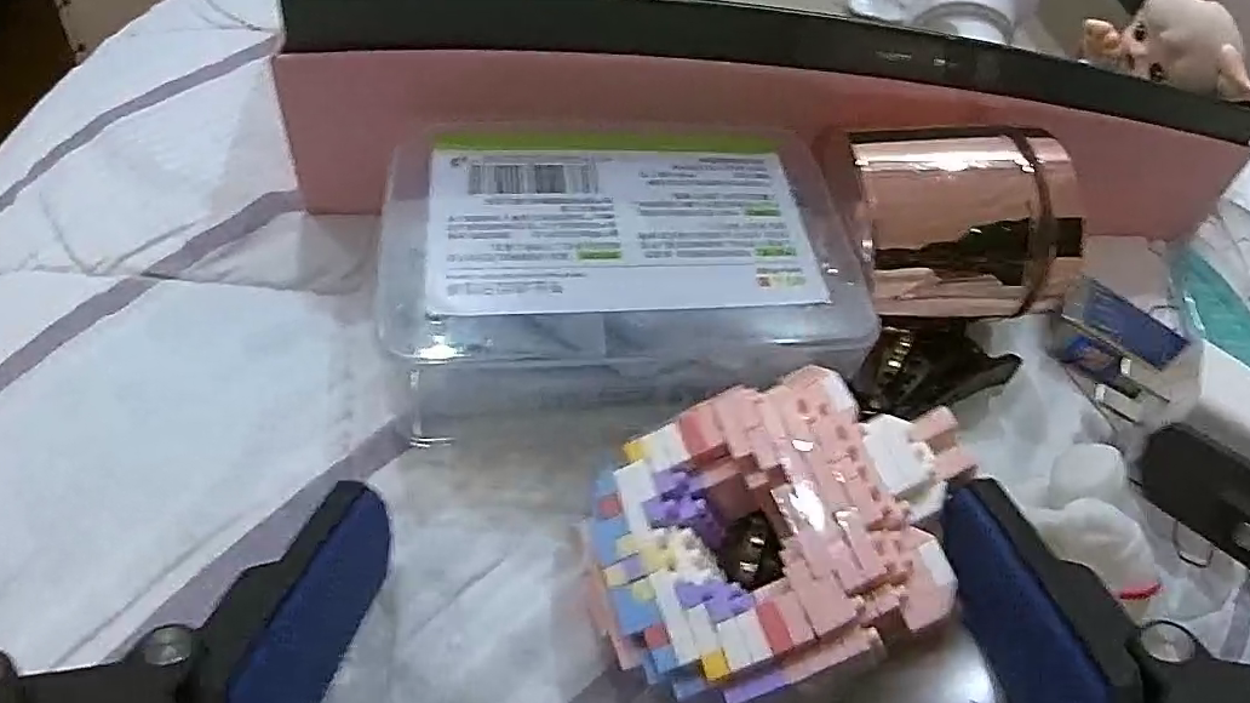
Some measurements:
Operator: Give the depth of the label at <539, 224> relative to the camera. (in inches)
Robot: 5.2 in.
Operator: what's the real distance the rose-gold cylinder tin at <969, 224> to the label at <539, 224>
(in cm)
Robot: 8.5 cm.
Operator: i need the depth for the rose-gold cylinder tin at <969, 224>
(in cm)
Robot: 14.2 cm.
